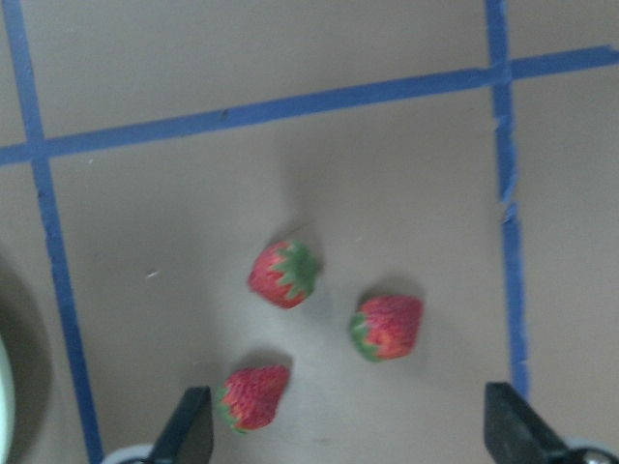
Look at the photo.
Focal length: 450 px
**What's the depth of the surface at (142, 437) in this frame?**
248 millimetres.

**What's the z-distance of the surface at (518, 436) from the camera?**
121 millimetres.

**At what distance from the camera does the surface at (175, 325) appear?**
241 millimetres.

**If you stretched a string from the surface at (142, 437) straight to the surface at (347, 123), how long would it be?**
204 millimetres.

**The surface at (382, 69) is how far from the camera?**
222 millimetres.

**What's the depth to the surface at (418, 393)?**
239 millimetres.

**How far is the surface at (75, 276) from the surface at (518, 436)?**
220 millimetres.

